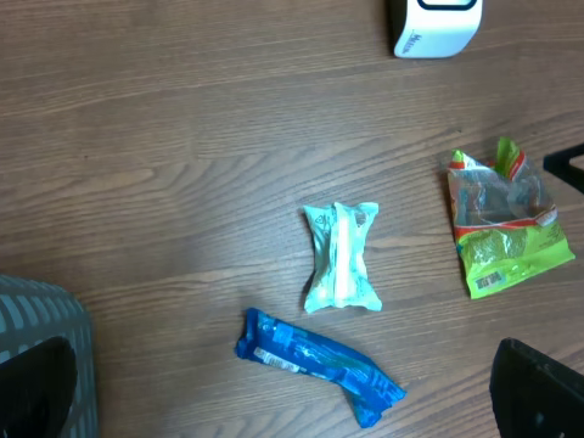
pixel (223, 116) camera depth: 46 cm
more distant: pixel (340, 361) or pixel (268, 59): pixel (268, 59)
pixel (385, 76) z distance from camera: 50 cm
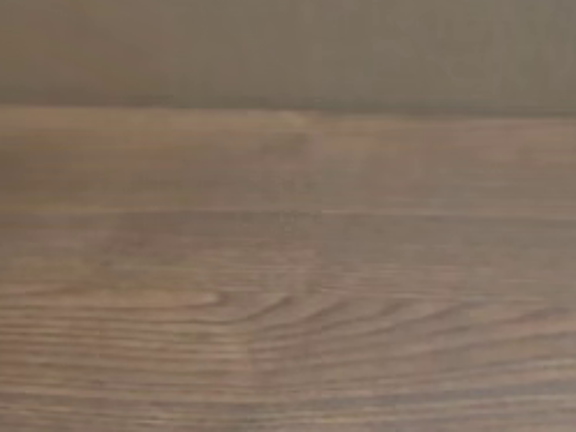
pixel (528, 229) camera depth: 46 cm
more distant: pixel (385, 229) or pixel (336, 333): pixel (385, 229)
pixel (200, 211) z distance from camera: 49 cm
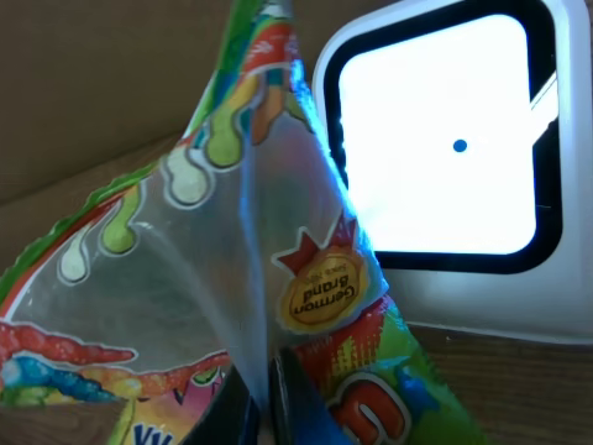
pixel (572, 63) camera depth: 12 cm
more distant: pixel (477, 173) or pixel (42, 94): pixel (42, 94)
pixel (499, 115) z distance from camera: 13 cm
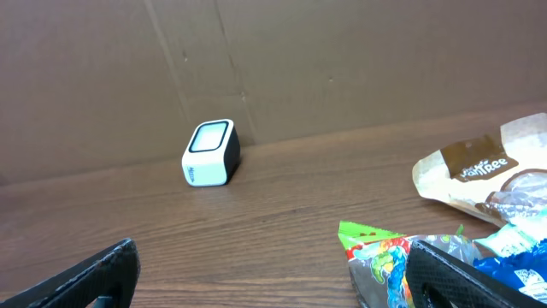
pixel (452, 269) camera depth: 7 cm
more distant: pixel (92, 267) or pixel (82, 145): pixel (82, 145)
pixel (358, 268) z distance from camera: 24 cm
